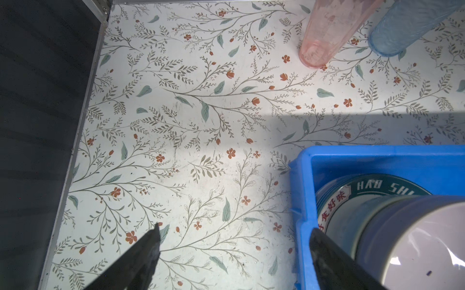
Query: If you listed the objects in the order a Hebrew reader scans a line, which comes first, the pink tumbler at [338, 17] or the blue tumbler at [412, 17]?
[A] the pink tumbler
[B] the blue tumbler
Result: [B] the blue tumbler
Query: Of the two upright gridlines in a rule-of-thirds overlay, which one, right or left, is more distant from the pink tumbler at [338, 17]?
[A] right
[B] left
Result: [B] left
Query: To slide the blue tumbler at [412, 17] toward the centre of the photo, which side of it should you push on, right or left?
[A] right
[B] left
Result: [A] right
